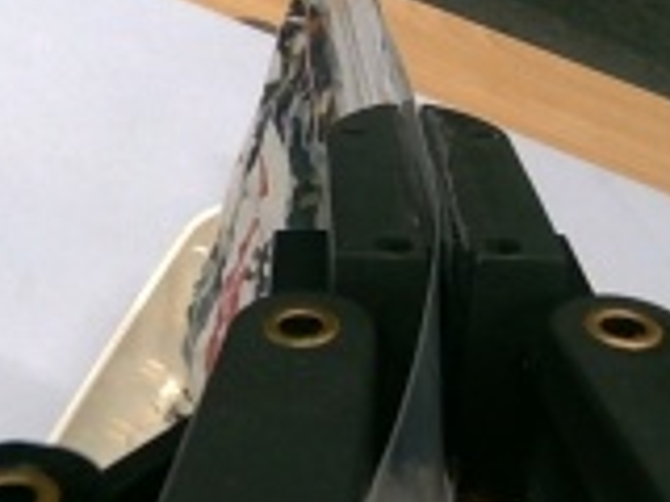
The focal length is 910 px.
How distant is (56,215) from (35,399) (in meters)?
0.081

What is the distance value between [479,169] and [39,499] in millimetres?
56

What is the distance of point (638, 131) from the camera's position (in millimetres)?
483

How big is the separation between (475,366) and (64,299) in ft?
1.010

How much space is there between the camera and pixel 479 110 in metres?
0.474

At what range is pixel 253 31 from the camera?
1.497ft

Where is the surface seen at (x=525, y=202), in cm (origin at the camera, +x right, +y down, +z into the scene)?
(1.9, -0.5, 9.1)

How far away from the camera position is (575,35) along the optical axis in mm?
1401

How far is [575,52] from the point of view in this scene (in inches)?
54.42

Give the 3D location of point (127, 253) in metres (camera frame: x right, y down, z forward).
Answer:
(-0.087, 0.000, 0.381)

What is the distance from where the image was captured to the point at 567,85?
19.44 inches

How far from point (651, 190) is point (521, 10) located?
3.392 ft

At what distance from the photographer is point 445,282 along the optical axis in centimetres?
8.7

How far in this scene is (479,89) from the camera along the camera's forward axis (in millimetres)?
481

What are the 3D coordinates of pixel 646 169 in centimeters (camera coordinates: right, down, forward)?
(16.2, -4.3, 47.0)

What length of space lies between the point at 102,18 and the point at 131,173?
0.312ft

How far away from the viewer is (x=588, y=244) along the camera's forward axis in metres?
0.424
